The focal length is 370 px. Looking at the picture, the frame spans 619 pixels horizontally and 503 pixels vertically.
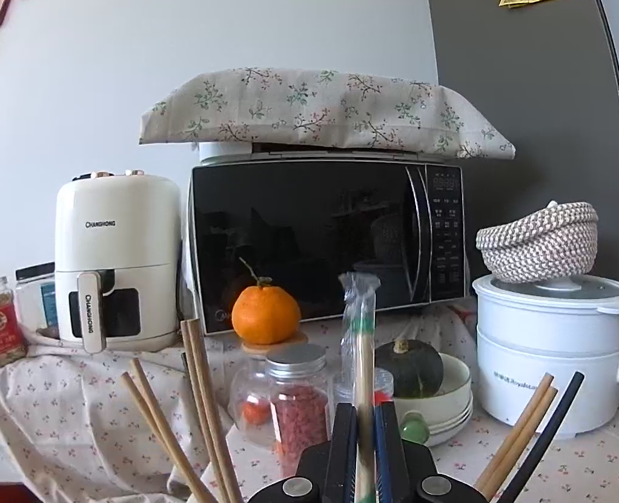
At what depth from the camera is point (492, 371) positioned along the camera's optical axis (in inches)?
15.88

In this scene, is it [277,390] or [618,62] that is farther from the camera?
[618,62]

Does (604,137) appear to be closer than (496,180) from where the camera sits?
Yes

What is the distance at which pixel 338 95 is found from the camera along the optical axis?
1.750 ft

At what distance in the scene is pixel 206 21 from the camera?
82.9 centimetres

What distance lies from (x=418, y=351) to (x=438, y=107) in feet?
1.35

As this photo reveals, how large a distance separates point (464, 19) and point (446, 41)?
0.10 metres

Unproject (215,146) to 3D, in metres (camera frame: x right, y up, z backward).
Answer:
(-0.135, 0.151, -0.505)

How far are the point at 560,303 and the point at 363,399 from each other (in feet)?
1.04

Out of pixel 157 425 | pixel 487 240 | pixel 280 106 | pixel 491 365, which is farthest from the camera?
pixel 280 106

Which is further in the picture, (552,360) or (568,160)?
(568,160)

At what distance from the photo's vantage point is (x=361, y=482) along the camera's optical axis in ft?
0.35

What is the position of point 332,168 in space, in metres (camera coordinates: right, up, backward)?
(0.032, 0.126, -0.557)

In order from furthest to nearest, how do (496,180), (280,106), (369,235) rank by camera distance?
(496,180) > (369,235) > (280,106)

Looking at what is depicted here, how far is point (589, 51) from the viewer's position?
466 mm

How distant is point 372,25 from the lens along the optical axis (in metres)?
0.91

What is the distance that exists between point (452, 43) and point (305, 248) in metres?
0.74

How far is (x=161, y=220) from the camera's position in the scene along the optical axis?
1.942ft

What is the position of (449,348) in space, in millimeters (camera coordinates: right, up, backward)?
(266, -182, -661)

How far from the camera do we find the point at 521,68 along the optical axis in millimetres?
638

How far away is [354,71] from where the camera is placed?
90.9cm

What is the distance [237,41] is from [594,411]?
105.0cm

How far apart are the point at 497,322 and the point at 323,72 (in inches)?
17.25
